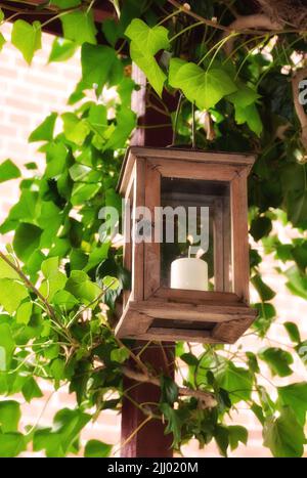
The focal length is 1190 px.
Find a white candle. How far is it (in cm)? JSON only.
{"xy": [189, 274], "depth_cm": 180.7}
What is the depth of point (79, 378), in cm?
211.1
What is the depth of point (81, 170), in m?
2.267
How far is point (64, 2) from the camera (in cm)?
209.6
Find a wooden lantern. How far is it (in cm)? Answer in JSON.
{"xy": [159, 257], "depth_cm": 182.4}
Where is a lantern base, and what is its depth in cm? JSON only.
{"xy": [186, 317], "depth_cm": 182.2}
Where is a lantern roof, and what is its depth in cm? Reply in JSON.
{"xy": [182, 157], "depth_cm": 187.2}
